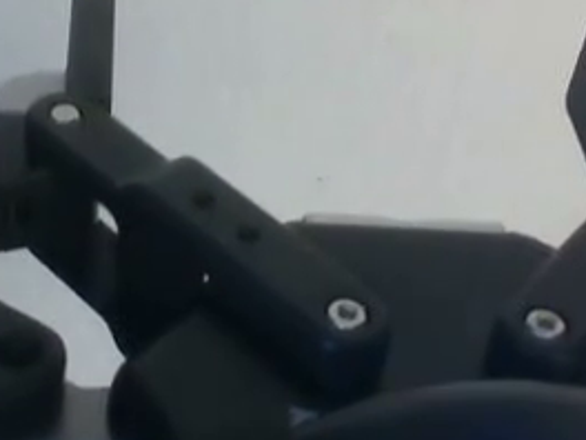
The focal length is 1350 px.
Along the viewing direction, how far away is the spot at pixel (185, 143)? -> The camera is 20.0 inches from the spot at pixel (185, 143).
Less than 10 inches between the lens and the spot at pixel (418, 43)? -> nope
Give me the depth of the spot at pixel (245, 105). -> About 19.6 inches from the camera.
